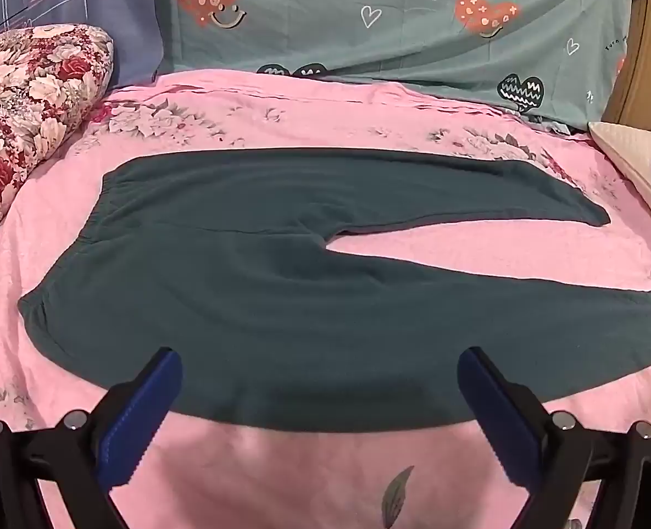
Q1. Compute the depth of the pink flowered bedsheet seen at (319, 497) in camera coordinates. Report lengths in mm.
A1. Around 146 mm

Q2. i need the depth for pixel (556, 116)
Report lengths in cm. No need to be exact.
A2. Around 67 cm

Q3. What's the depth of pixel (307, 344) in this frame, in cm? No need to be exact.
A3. Around 22 cm

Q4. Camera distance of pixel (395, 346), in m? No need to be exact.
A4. Around 0.22 m

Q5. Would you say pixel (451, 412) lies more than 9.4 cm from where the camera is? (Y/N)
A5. Y

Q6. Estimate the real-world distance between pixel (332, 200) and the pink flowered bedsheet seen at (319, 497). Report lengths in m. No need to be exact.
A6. Around 0.27 m

